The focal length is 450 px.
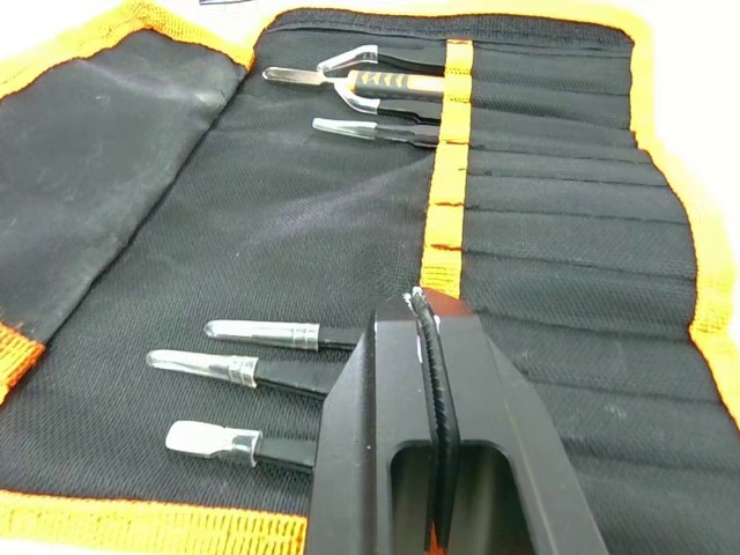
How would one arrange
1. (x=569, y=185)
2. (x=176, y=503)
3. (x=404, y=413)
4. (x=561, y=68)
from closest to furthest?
(x=404, y=413) < (x=176, y=503) < (x=569, y=185) < (x=561, y=68)

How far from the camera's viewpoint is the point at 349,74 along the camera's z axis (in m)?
0.183

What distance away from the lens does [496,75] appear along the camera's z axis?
180 mm

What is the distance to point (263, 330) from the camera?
11.2 cm

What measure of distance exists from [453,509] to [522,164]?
115mm

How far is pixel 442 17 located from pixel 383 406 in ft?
0.641

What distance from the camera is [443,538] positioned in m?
0.064

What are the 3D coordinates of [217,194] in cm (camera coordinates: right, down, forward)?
(-4.9, -2.5, 14.7)

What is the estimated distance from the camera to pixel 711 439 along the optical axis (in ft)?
0.316

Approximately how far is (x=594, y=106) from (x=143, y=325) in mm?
171

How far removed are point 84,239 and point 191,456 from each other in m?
0.074

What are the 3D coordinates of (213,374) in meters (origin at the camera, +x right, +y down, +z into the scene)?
(-0.037, 0.024, 0.106)

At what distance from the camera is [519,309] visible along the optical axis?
4.57 inches

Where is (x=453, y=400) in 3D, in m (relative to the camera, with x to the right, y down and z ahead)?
(0.011, 0.017, 0.062)

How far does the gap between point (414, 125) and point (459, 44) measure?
0.050 metres

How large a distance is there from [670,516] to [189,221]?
5.53 inches

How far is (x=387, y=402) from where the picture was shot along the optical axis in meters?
0.061

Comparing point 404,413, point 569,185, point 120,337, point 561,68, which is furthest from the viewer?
point 561,68

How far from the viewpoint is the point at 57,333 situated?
0.114 metres

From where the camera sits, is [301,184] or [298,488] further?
[301,184]

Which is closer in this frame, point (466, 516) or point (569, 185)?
point (466, 516)

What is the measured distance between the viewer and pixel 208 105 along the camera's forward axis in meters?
0.173

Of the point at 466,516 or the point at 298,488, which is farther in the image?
the point at 298,488
